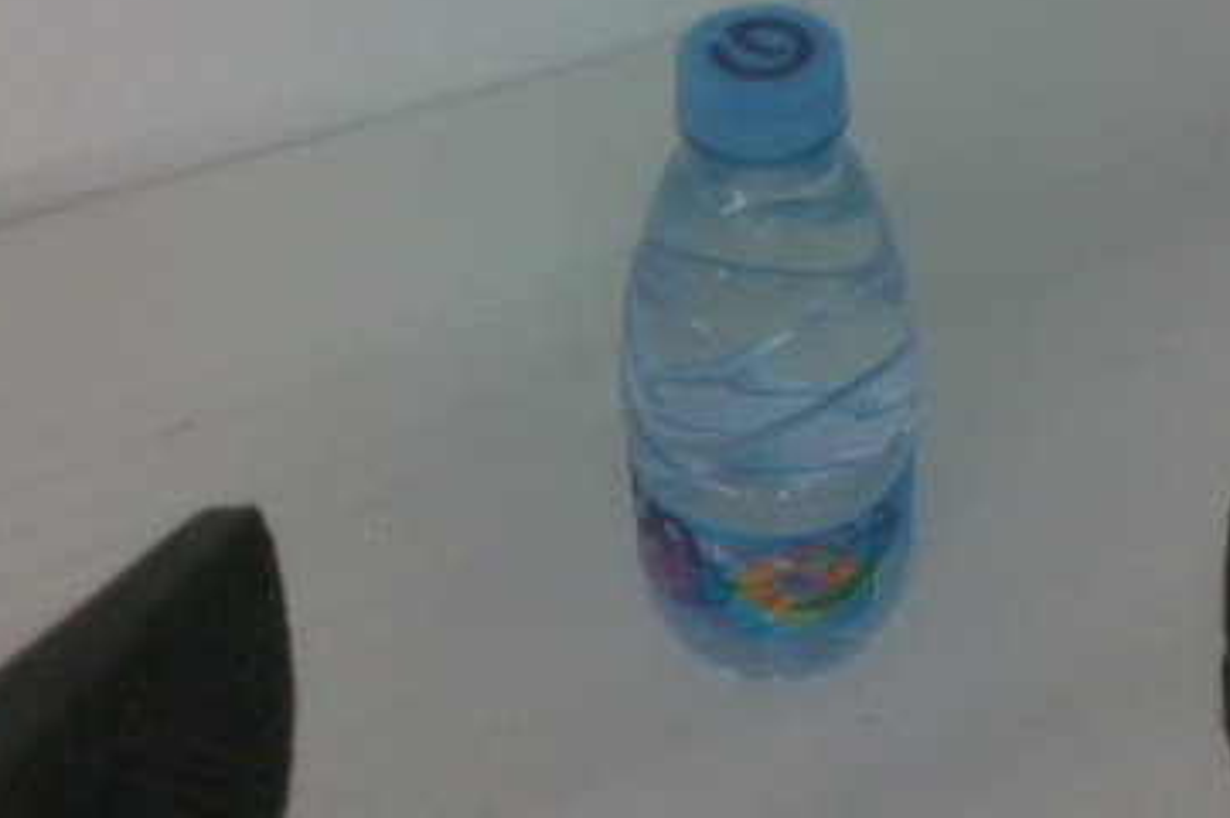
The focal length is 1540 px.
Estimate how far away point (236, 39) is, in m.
0.522
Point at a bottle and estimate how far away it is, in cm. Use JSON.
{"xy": [768, 325], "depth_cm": 30.2}
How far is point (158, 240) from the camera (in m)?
0.539
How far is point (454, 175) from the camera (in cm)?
56.3
